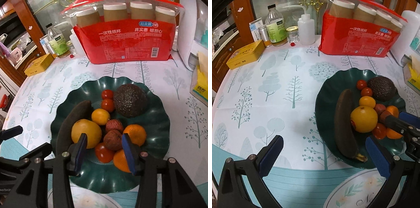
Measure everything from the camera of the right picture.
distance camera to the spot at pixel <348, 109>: 176 mm
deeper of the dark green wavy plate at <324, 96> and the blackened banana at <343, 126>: The dark green wavy plate
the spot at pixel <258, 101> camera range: 230 mm
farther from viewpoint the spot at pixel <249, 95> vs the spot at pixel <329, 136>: The spot at pixel <249, 95>
